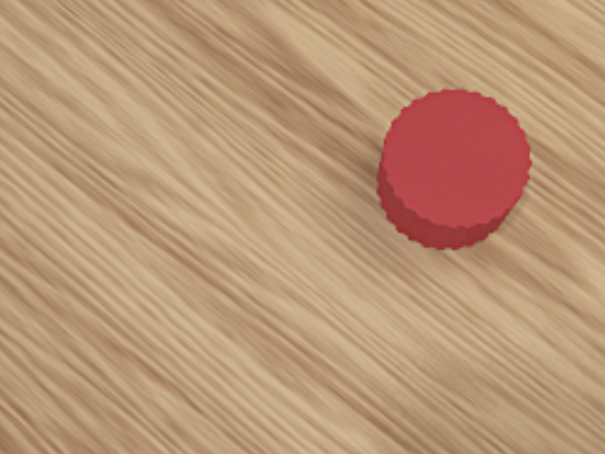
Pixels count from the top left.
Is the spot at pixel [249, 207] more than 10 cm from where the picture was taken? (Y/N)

Y.

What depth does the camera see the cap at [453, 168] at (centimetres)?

31.1

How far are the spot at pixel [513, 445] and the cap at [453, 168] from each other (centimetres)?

9.9

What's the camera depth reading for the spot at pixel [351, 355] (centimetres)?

32.2

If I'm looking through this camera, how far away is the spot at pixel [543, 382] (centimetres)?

31.9

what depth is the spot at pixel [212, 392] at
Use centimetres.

31.9

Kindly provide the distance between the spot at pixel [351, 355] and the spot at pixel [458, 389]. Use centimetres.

4.0

